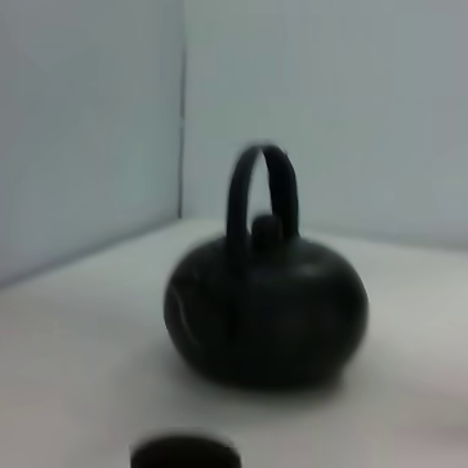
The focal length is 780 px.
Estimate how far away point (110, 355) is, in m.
0.558
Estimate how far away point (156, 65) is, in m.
0.919
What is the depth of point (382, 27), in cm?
86.8
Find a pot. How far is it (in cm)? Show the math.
Location: (267, 311)
Endpoints: (206, 241), (364, 333)
Apparent size = √((364 − 206)² + (333 − 241)²) = 183 px
Real size ≈ 11.4 cm
Distance from the camera = focal length × real size ÷ apparent size = 780 × 11.4 ÷ 183 = 48.6 cm
